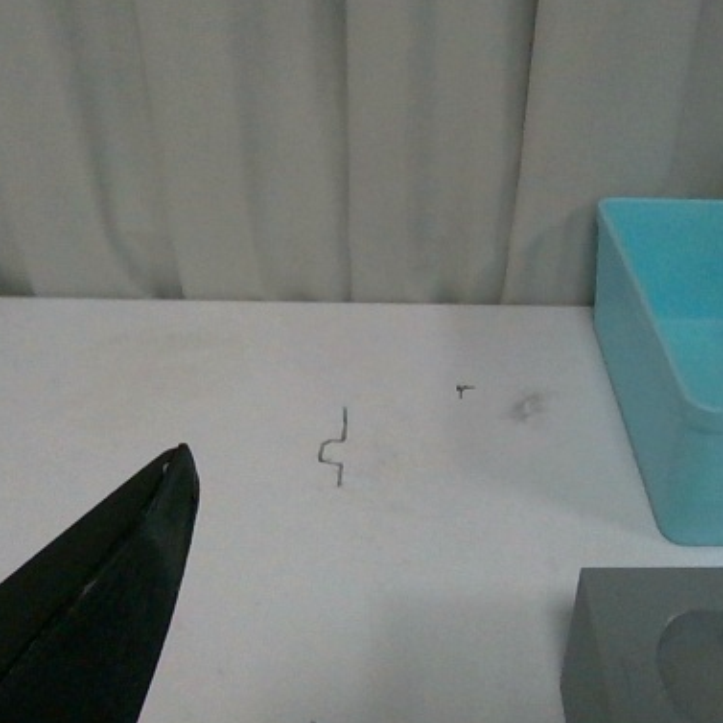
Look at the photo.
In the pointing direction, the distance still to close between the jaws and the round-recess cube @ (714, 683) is 8.9 centimetres.
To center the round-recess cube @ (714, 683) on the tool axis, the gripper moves 9.6 centimetres right and 18.9 centimetres down.
